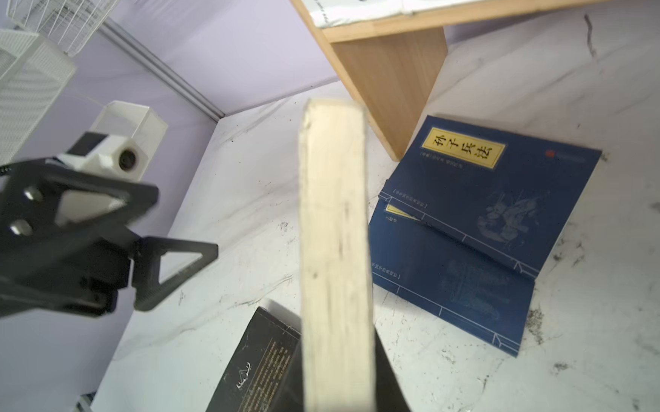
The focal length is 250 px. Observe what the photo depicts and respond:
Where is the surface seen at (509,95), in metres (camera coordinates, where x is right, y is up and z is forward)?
(0.236, 0.136, 0.321)

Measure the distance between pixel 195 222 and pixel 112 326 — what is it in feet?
0.960

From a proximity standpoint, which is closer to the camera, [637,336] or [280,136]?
[637,336]

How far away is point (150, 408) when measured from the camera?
463 mm

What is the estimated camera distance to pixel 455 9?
143 mm

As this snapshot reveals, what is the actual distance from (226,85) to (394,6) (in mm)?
647

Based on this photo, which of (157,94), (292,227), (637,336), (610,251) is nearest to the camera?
(637,336)

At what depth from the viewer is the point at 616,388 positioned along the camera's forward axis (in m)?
0.195

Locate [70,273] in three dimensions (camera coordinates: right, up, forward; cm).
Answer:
(-18.0, -4.3, 18.4)

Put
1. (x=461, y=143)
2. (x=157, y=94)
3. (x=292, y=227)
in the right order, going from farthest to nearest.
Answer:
(x=157, y=94), (x=292, y=227), (x=461, y=143)

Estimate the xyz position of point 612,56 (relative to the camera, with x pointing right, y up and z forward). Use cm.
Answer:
(32.1, 15.9, 27.2)

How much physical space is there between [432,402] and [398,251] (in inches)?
5.53

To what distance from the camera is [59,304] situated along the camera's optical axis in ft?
0.602

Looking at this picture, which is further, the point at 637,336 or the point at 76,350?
the point at 76,350

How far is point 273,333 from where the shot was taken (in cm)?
35.6

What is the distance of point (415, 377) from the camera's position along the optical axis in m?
0.267

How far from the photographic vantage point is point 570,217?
243mm

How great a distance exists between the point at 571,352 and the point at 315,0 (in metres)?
0.337

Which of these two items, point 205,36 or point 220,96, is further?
point 220,96

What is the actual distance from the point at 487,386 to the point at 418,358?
0.063 metres

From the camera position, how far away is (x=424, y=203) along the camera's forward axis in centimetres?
30.4

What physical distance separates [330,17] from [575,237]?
288 mm

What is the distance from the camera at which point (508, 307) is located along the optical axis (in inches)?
9.32
